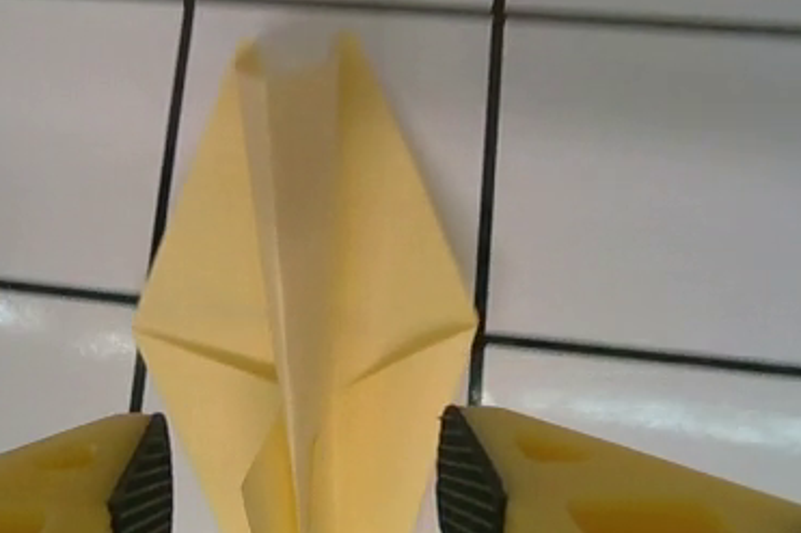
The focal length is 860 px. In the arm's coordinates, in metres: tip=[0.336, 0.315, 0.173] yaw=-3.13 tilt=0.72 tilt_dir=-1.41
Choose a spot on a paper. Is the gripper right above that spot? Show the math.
Paper: at (303, 324)
Spot straight below the gripper: (373, 392)
Gap right in the picture ≈ -0.019 m
Gap up in the picture ≈ 0.019 m
Picture right, in the arm's axes = (cos(yaw), sin(yaw)) = (cos(-3.13), sin(-3.13)) = (-1.000, -0.012)
Picture up, in the arm's axes = (-sin(yaw), cos(yaw)) = (0.012, -1.000)
Move = gap right · picture right + gap up · picture up = -0.019 · (-1.000, -0.012) + 0.019 · (0.012, -1.000) = (0.019, -0.019) m
Goal = tip + move = (0.336, 0.315) + (0.019, -0.019) = (0.355, 0.296) m
Length of the move = √(0.019² + (-0.019)²) = 0.027 m
Lined up (within 0.02 m)? 0.027 ≥ 0.02, so no
